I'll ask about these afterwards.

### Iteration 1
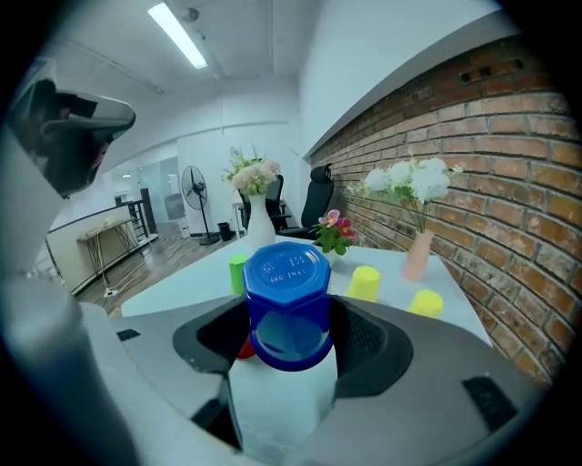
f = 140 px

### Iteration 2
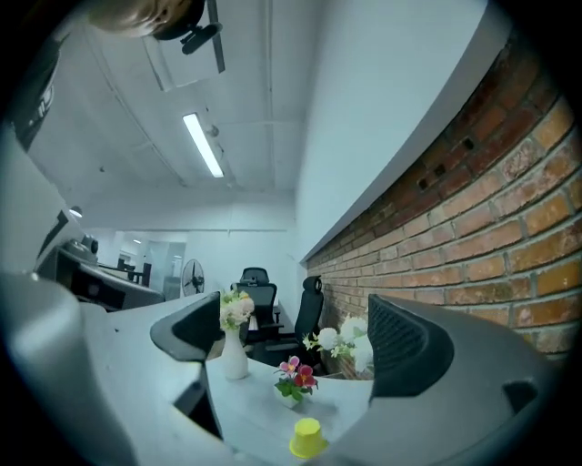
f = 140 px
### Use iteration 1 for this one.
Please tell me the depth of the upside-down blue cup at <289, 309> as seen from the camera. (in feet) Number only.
0.2

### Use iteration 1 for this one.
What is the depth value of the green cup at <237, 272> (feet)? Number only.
0.9

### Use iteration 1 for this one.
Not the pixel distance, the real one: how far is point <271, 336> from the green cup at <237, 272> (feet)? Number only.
0.8

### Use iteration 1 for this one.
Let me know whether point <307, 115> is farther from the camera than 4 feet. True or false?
True

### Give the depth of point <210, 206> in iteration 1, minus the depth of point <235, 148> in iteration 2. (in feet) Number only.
1.3

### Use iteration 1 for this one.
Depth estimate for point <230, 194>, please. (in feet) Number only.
8.2

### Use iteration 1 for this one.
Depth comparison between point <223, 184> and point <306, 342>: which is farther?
point <223, 184>

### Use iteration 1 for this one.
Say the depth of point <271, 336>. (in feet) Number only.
0.2

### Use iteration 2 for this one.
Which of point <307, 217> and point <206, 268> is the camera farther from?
point <206, 268>

